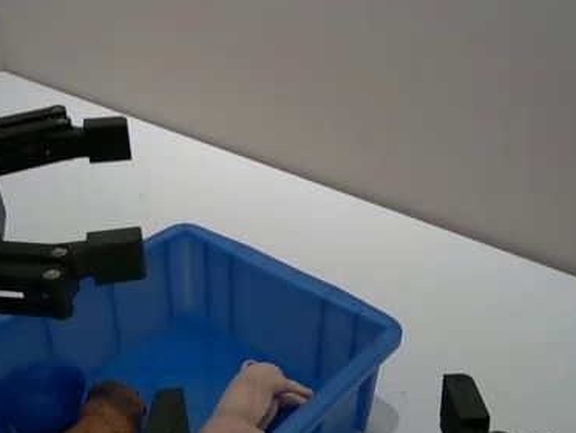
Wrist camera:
**The spot at pixel (206, 232): how much farther than the pig at (241, 416) in cm?**
8.0

**The spot at pixel (232, 23): how much farther than the spot at pixel (274, 289) in cm?**
25.4

**The spot at pixel (343, 263): how much farther than the box at (338, 320) in cm?**
16.0

**The spot at pixel (380, 234): how much farther than the spot at pixel (33, 300) in cm?**
35.9

**What's the depth of the spot at pixel (213, 218) in this frame in cm?**
57.3

